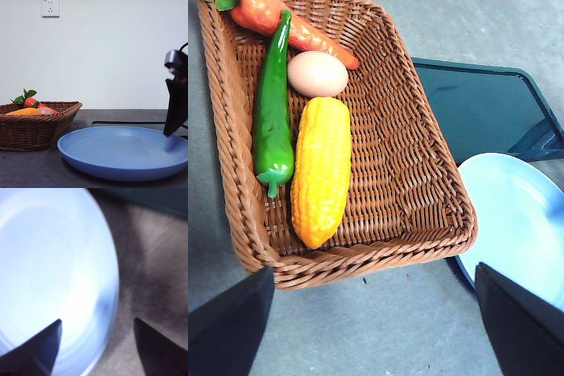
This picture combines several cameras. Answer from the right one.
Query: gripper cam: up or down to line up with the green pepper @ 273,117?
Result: up
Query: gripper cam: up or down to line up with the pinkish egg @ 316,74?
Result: up
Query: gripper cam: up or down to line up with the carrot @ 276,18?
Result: up
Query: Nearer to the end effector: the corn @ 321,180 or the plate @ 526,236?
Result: corn
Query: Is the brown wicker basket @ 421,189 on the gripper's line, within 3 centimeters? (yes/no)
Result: No
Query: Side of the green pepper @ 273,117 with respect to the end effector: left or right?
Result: left
